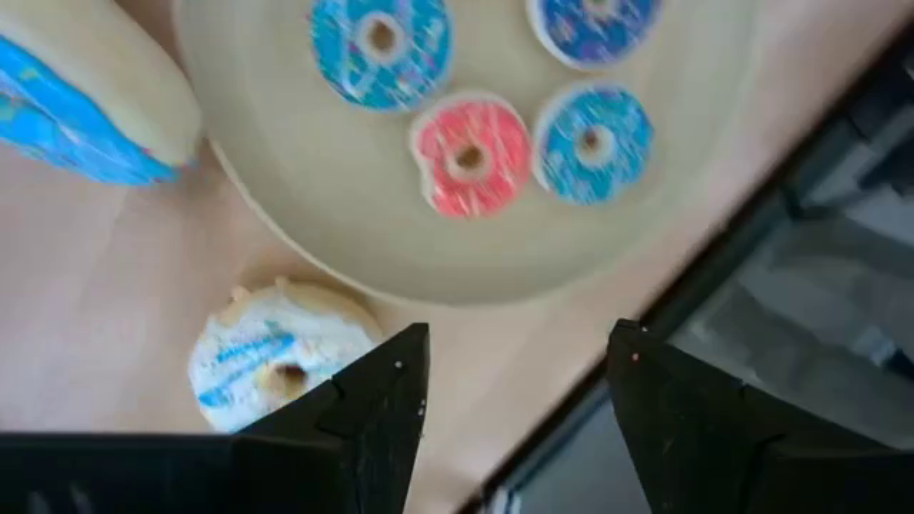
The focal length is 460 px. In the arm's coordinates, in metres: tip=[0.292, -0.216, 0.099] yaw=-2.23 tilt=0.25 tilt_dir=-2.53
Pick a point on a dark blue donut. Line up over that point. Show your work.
Dark blue donut: at (597, 26)
Going straight down, the gripper lands at: (431, 215)
Offset right in the image ≈ 0.057 m
Offset up in the image ≈ 0.071 m
Image right, in the arm's axes = (cos(yaw), sin(yaw)) = (cos(-2.23), sin(-2.23)) = (-0.612, -0.790)
Image up, in the arm's axes = (-sin(yaw), cos(yaw)) = (0.790, -0.612)
Move = offset right × image right + offset up × image up = 0.057 × (-0.612, -0.790) + 0.071 × (0.790, -0.612) = (0.021, -0.088) m
Goal = tip + move = (0.292, -0.216) + (0.021, -0.088) = (0.313, -0.304) m
Length of the move = √(0.021² + (-0.088)²) = 0.090 m
Lined up already (within 0.02 m)? 0.090 ≥ 0.02, so no
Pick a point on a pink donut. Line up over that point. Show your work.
Pink donut: at (470, 154)
Going straight down, the gripper lands at: (431, 215)
Offset right in the image ≈ 0.014 m
Offset up in the image ≈ 0.027 m
Image right, in the arm's axes = (cos(yaw), sin(yaw)) = (cos(-2.23), sin(-2.23)) = (-0.612, -0.790)
Image up, in the arm's axes = (-sin(yaw), cos(yaw)) = (0.790, -0.612)
Move = offset right × image right + offset up × image up = 0.014 × (-0.612, -0.790) + 0.027 × (0.790, -0.612) = (0.013, -0.028) m
Goal = tip + move = (0.292, -0.216) + (0.013, -0.028) = (0.305, -0.244) m
Length of the move = √(0.013² + (-0.028)²) = 0.031 m
Lined up already (within 0.02 m)? 0.031 ≥ 0.02, so no
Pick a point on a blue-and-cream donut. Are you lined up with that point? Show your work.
Blue-and-cream donut: at (89, 96)
Going straight down, the gripper lands at: (431, 215)
Offset right in the image ≈ -0.088 m
Offset up in the image ≈ 0.055 m
Image right, in the arm's axes = (cos(yaw), sin(yaw)) = (cos(-2.23), sin(-2.23)) = (-0.612, -0.790)
Image up, in the arm's axes = (-sin(yaw), cos(yaw)) = (0.790, -0.612)
Move = offset right × image right + offset up × image up = -0.088 × (-0.612, -0.790) + 0.055 × (0.790, -0.612) = (0.097, 0.036) m
Goal = tip + move = (0.292, -0.216) + (0.097, 0.036) = (0.389, -0.180) m
Length of the move = √(0.097² + 0.036²) = 0.103 m
Lined up (within 0.02 m)? 0.103 ≥ 0.02, so no
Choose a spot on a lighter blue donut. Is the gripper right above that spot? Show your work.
Lighter blue donut: at (593, 140)
Going straight down, the gripper lands at: (431, 215)
Offset right in the image ≈ 0.061 m
Offset up in the image ≈ 0.032 m
Image right, in the arm's axes = (cos(yaw), sin(yaw)) = (cos(-2.23), sin(-2.23)) = (-0.612, -0.790)
Image up, in the arm's axes = (-sin(yaw), cos(yaw)) = (0.790, -0.612)
Move = offset right × image right + offset up × image up = 0.061 × (-0.612, -0.790) + 0.032 × (0.790, -0.612) = (-0.012, -0.068) m
Goal = tip + move = (0.292, -0.216) + (-0.012, -0.068) = (0.280, -0.284) m
Length of the move = √((-0.012)² + (-0.068)²) = 0.069 m
Lined up (within 0.02 m)? 0.069 ≥ 0.02, so no
